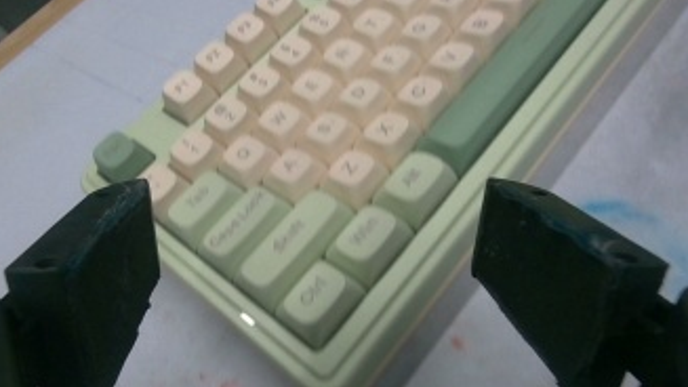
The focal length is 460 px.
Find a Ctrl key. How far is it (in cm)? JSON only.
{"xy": [325, 295], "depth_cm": 12.8}
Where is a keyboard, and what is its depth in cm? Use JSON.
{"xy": [369, 95], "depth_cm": 16.1}
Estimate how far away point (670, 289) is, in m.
0.13
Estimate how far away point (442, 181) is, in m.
0.14
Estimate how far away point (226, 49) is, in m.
0.19
